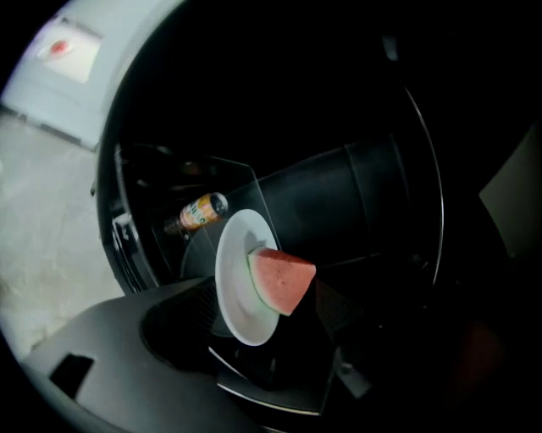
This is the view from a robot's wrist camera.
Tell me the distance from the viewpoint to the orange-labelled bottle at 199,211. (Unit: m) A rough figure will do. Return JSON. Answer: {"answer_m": 0.26}
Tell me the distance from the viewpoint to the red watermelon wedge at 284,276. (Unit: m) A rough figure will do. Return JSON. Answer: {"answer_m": 0.11}
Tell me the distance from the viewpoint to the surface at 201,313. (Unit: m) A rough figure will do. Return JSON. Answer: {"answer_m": 0.06}
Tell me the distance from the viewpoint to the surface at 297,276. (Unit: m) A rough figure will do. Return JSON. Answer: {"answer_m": 0.11}
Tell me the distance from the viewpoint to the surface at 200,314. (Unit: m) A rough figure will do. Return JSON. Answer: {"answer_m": 0.06}
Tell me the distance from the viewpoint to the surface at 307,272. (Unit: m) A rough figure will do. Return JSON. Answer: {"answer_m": 0.11}
